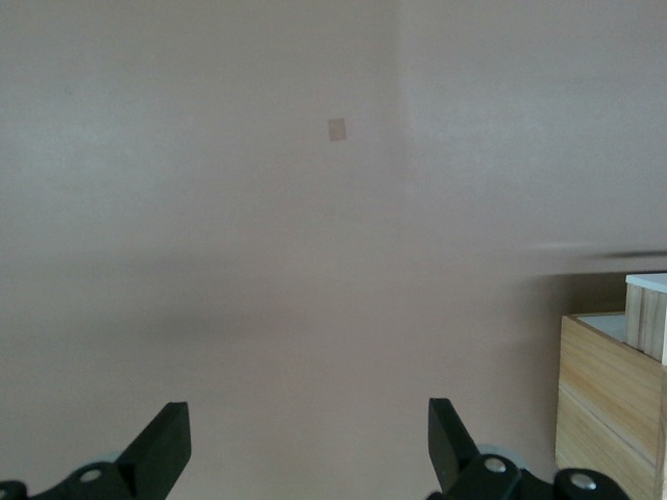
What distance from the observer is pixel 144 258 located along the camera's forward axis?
1.930 feet

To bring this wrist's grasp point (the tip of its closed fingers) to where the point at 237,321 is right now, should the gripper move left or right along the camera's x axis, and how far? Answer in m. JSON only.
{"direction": "left", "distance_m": 0.140}

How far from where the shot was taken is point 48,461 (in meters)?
0.640

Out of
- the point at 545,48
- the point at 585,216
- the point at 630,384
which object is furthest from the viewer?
the point at 585,216

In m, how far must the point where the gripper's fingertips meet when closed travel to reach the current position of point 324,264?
0.433

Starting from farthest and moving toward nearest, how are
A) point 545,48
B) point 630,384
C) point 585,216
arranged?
point 585,216 → point 545,48 → point 630,384

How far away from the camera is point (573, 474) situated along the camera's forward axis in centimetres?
9.8

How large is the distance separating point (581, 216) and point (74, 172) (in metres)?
0.734

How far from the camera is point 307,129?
0.562 meters

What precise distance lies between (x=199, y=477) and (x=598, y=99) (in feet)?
2.733

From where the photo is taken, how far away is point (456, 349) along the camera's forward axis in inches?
24.48

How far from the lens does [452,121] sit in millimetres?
564

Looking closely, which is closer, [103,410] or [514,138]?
[514,138]

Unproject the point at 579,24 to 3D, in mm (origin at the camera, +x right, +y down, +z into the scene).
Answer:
(332, -314, 546)

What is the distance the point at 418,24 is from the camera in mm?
542

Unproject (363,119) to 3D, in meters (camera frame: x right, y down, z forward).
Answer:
(0.037, -0.189, 0.561)

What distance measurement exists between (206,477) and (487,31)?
2.597 ft

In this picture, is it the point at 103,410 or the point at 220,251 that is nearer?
the point at 220,251

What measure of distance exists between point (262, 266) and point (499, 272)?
0.354 m

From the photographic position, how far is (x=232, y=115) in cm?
55.7

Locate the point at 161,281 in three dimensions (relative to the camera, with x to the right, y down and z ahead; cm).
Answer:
(-26.0, 4.0, 59.5)

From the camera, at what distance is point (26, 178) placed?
1.857ft

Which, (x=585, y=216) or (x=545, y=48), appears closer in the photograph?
(x=545, y=48)

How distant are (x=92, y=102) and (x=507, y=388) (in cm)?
74.2

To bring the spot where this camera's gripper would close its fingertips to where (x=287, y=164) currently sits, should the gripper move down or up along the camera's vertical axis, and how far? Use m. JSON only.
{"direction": "up", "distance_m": 0.190}

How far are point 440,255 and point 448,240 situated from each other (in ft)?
0.085

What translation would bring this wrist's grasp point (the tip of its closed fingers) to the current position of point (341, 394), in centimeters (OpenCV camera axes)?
(1.7, 15.6, 46.6)
